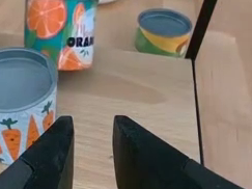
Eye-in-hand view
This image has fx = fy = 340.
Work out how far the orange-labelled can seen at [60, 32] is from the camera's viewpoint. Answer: I'd say 0.256 metres.
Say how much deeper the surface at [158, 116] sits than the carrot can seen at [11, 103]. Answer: The surface at [158, 116] sits 0.080 metres further back.
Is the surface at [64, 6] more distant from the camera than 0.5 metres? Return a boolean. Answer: False
